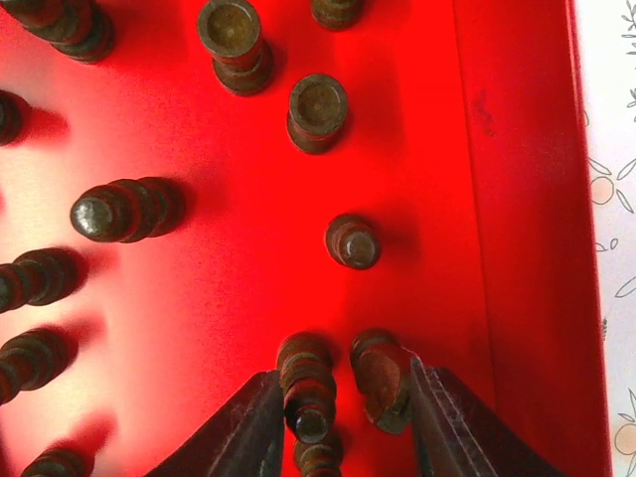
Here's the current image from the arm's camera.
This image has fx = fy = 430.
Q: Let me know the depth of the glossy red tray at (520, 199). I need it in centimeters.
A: Approximately 9.9 cm.
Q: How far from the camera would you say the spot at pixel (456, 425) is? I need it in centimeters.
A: Roughly 6.6 cm from the viewpoint.
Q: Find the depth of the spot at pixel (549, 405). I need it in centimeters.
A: 9.8 cm.
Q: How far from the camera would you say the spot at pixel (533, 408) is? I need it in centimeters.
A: It's roughly 10.7 cm from the lens.
